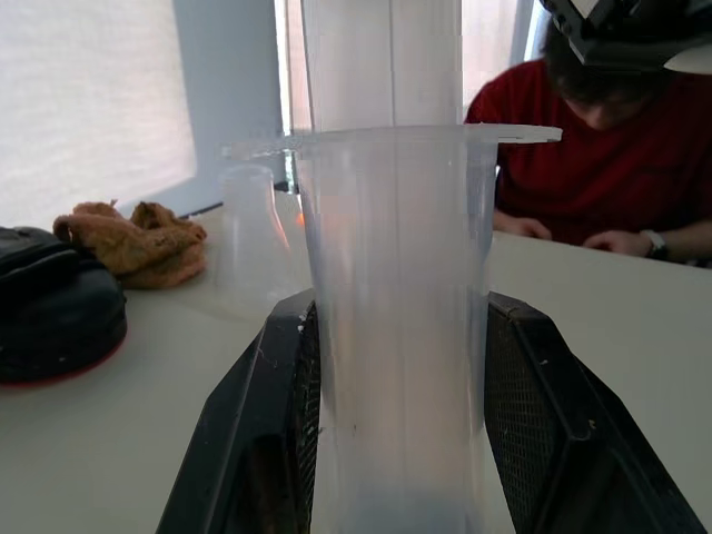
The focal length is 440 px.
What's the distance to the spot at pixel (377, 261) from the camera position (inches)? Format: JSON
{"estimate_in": 3.1}
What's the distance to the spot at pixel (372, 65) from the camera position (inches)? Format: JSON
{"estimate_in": 3.0}
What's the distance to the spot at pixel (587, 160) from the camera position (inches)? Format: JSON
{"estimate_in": 33.9}
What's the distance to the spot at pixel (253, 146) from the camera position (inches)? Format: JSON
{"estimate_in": 3.3}
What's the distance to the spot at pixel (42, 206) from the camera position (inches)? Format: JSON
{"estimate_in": 27.2}
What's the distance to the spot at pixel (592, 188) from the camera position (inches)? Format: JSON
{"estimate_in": 34.7}
